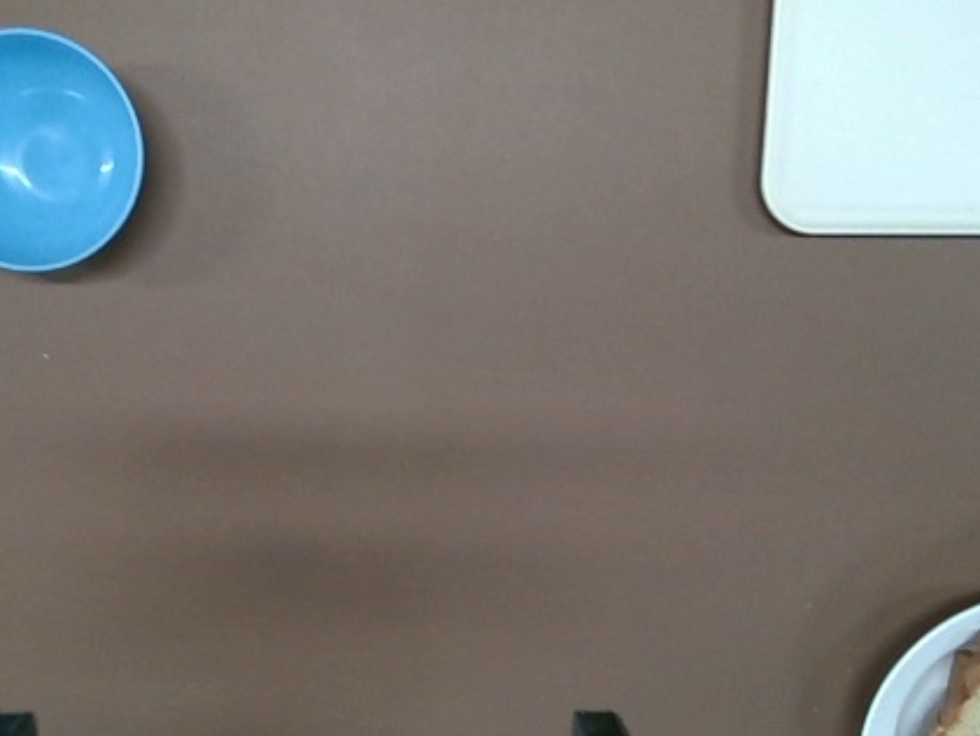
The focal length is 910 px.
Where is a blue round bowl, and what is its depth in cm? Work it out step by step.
Position in the image: (24, 133)
Edges: (25, 29), (25, 271)
Span in pixels = 271 - 29 = 242 px
Real span: about 13.8 cm
Distance from the camera = focal length * real span / span in pixels = 910 * 13.8 / 242 = 51.9 cm
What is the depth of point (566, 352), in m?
0.576
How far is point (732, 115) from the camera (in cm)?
55.1
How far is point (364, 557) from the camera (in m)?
0.600
